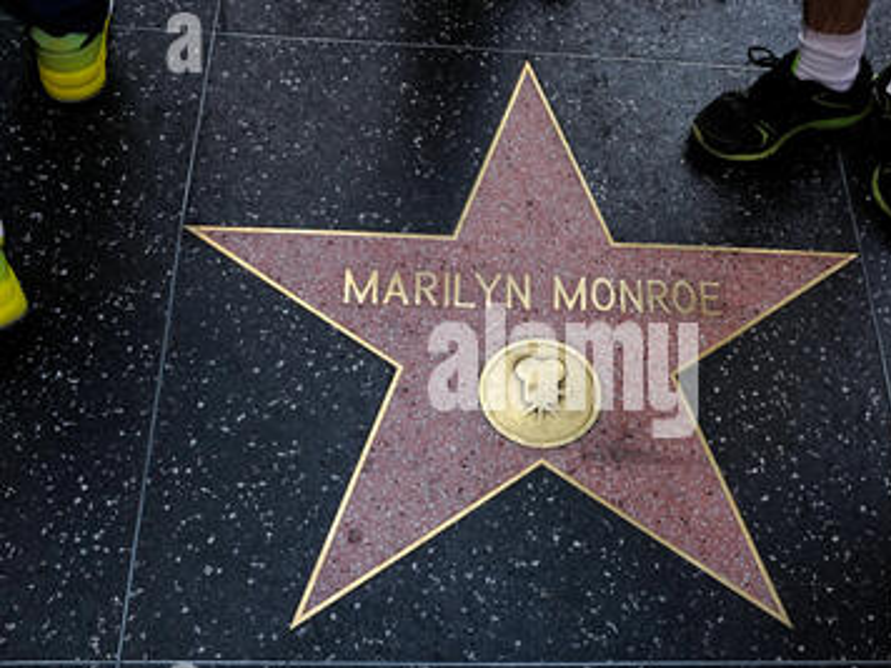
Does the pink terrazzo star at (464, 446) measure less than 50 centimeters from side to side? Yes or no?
No.

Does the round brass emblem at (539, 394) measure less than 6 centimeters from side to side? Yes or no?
No.

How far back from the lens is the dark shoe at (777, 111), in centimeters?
Roughly 209.7 centimeters from the viewpoint.

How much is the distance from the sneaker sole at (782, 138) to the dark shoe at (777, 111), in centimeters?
Roughly 4.0 centimeters in a straight line.

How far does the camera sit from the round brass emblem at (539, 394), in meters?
The camera is 1.883 meters from the round brass emblem at (539, 394).

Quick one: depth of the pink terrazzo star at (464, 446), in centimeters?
Estimated at 184.4 centimeters.

